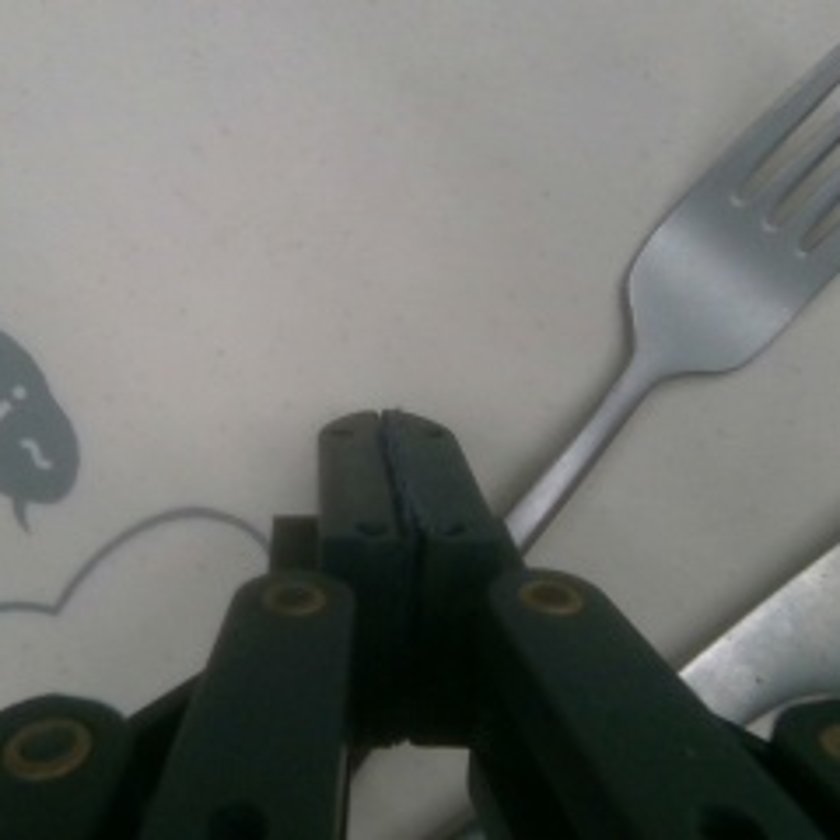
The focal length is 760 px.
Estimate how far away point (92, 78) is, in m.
0.118
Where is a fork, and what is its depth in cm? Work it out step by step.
Location: (768, 229)
Opposite edges: (695, 186), (806, 299)
Size in pixels = √((806 − 695)² + (299 − 186)²) = 158 px
True size ≈ 2.3 cm
Distance from the camera = focal length × true size / size in pixels = 760 × 2.3 / 158 = 11.1 cm
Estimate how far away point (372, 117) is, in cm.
11.7
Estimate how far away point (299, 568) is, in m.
0.080
